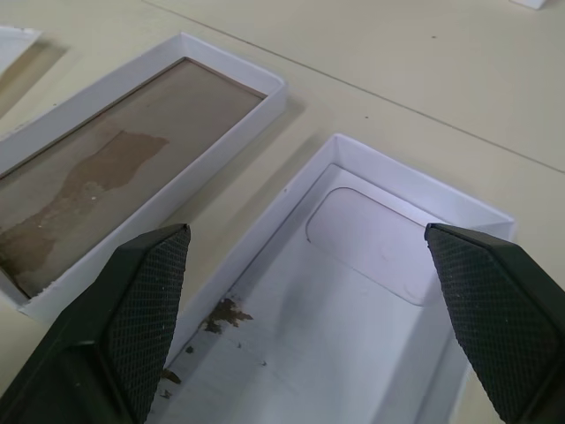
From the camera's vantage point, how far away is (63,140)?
0.700 ft

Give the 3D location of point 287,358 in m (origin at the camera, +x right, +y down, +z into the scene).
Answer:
(0.004, 0.064, 0.153)

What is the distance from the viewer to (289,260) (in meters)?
0.18

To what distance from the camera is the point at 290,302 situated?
0.547ft

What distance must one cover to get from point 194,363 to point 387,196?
5.32 inches

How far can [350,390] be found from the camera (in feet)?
0.48

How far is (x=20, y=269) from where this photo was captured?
0.533 feet

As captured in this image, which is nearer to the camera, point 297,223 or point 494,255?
point 494,255

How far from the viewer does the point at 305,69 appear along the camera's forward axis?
274 mm

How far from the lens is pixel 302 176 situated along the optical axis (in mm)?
190

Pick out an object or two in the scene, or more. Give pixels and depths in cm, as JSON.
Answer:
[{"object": "lid", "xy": [375, 241], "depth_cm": 18.7}, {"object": "box", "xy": [114, 176], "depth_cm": 19.8}]

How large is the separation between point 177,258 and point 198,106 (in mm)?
172

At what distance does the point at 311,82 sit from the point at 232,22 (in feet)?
0.34

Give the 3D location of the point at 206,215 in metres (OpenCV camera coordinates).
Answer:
(-0.039, 0.002, 0.190)

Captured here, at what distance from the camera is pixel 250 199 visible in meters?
0.20

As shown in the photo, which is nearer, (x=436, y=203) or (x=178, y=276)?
(x=178, y=276)

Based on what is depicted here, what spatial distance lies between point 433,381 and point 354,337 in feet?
0.12
